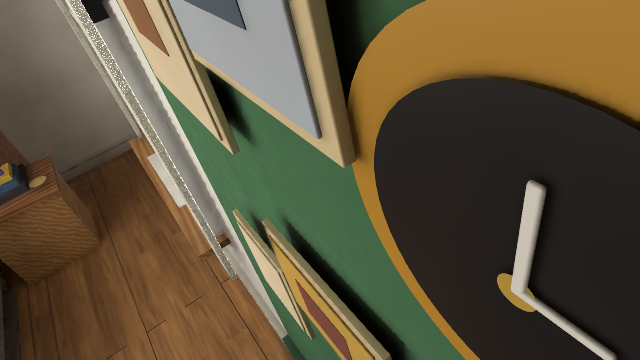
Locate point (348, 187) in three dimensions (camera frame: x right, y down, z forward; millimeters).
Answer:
(29, 8, 429)

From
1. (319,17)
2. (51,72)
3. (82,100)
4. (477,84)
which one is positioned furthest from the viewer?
(82,100)

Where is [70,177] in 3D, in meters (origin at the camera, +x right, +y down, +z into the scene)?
(-2.445, -0.024, 4.117)

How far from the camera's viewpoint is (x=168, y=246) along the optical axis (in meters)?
3.136

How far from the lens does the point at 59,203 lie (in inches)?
117.28

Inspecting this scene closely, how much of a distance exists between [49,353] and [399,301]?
296.6 cm

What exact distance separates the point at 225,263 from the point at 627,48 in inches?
80.51

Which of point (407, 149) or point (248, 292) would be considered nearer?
point (407, 149)

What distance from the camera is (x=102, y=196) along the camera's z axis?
12.457 ft

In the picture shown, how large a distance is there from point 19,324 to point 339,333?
3.135 metres

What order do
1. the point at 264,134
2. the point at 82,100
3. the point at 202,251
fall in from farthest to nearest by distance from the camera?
the point at 82,100 → the point at 202,251 → the point at 264,134

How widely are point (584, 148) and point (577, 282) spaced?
0.071 m

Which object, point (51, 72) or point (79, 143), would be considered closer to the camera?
point (51, 72)

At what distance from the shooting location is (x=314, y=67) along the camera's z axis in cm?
26.5

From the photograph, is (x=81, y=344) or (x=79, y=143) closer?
(x=81, y=344)

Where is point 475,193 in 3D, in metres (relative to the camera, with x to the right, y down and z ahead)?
(0.079, 0.007, 0.215)

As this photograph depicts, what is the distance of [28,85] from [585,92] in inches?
173.24

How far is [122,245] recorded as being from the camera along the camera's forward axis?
325.1 centimetres

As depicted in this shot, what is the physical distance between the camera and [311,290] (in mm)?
674

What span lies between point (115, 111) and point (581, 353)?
14.776ft

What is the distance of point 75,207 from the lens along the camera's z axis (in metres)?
3.206

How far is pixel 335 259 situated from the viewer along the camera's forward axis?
0.621 meters

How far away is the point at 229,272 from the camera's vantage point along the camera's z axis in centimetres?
208.6
